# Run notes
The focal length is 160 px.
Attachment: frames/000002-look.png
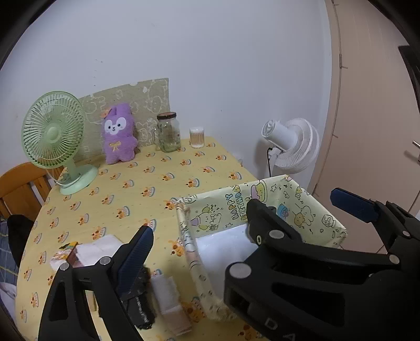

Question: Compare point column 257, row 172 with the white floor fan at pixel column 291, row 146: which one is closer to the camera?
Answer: The white floor fan at pixel column 291, row 146.

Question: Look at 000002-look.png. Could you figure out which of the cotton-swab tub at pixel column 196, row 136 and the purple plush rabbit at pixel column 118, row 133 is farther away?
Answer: The cotton-swab tub.

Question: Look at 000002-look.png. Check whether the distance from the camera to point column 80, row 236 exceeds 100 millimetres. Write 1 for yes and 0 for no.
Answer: 1

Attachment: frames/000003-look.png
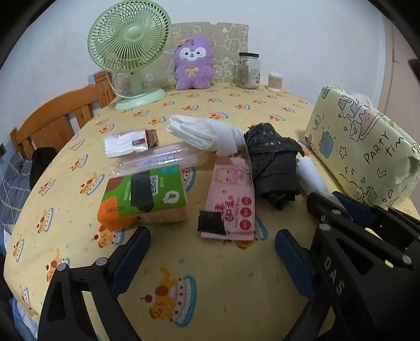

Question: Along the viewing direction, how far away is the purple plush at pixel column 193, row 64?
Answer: About 425 millimetres.

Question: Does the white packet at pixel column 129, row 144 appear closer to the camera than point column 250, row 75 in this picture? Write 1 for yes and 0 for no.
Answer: 1

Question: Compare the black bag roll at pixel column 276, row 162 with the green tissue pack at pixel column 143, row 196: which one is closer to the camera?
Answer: The green tissue pack.

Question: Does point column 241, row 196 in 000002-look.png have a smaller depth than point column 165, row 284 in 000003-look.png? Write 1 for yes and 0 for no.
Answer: 0

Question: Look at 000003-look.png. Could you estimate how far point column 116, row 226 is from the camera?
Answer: About 107 millimetres.

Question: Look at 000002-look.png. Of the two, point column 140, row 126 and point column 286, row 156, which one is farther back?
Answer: Point column 286, row 156.

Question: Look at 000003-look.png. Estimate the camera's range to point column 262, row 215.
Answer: About 131 millimetres.

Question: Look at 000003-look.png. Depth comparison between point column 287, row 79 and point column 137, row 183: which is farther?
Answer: Point column 287, row 79.

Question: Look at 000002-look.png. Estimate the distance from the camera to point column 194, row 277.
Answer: About 130 millimetres.

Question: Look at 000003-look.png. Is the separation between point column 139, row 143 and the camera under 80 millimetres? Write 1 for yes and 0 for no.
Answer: 0

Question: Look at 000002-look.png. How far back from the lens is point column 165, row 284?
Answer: About 188 millimetres.

